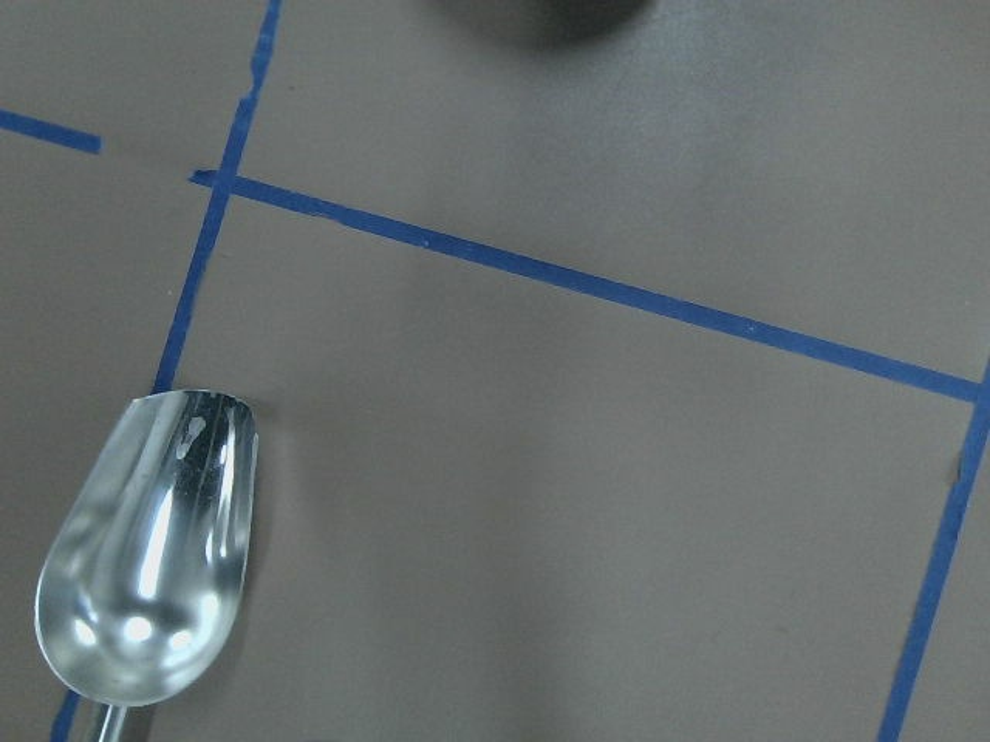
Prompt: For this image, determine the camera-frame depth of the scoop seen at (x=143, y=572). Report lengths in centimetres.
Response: 35.6

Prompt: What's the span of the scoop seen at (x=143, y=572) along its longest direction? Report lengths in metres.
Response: 0.155

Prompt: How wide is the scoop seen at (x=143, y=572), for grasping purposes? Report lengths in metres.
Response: 0.094

